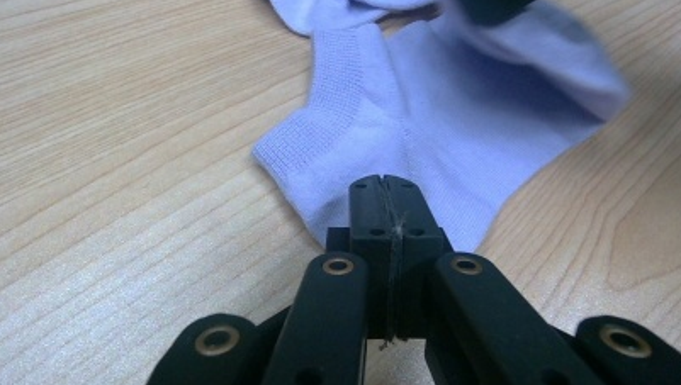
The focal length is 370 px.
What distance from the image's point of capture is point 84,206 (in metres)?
0.111

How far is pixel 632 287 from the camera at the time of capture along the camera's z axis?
0.111 metres

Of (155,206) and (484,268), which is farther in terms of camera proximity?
(155,206)

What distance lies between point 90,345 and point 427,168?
101 mm

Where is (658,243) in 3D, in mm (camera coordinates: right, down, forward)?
(105, 17, 119)

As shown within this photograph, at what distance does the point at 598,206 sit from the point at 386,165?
0.079m

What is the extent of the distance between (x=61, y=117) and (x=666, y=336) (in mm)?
202

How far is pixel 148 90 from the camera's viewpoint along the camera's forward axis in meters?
0.135

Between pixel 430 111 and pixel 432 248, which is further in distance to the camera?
pixel 430 111

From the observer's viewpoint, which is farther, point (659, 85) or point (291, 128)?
point (659, 85)

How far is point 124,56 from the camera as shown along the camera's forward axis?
0.143 meters

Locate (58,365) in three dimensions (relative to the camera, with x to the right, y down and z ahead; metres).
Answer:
(-0.068, 0.042, 0.089)

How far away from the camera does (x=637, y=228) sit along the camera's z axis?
12.2 centimetres

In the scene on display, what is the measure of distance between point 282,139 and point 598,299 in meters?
0.105

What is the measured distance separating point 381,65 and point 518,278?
8.3 centimetres

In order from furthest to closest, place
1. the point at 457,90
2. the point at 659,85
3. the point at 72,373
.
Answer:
the point at 659,85, the point at 457,90, the point at 72,373

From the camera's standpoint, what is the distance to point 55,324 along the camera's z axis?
0.307ft

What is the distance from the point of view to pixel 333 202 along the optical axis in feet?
0.326

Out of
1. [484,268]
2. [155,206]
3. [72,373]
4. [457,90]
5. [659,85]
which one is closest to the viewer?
[484,268]

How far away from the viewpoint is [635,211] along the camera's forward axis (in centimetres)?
12.5

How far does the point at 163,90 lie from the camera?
136mm

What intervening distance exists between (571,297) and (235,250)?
100 millimetres

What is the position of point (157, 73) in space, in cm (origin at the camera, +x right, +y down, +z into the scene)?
(-6.9, -4.5, 14.0)
